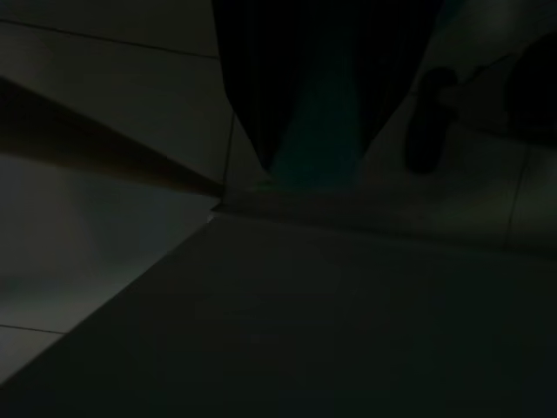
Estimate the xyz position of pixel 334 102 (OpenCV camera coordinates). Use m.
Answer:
(0.012, -0.024, 0.075)

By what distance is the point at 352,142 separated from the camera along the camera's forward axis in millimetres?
81

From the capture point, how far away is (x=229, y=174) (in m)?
0.675

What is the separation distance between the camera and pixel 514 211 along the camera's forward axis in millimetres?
704

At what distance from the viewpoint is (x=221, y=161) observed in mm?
664

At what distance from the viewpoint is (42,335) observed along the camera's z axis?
745 millimetres

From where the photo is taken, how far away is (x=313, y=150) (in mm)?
85

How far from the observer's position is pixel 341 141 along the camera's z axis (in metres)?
0.082

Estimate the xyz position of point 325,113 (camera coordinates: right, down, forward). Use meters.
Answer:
(0.011, -0.023, 0.077)

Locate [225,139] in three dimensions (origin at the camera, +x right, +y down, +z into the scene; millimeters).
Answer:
(-100, -143, 658)

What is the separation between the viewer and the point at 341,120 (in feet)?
0.255

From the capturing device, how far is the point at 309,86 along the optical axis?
0.073 m
